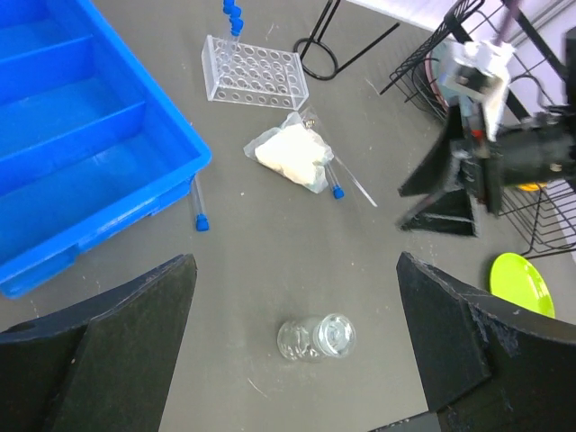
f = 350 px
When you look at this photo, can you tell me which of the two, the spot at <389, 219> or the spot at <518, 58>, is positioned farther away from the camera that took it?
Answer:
The spot at <518, 58>.
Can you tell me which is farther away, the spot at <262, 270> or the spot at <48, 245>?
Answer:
The spot at <262, 270>.
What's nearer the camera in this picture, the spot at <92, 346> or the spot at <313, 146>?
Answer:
The spot at <92, 346>.
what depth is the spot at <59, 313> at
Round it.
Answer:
9 cm.
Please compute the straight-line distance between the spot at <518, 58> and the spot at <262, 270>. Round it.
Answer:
89 cm.
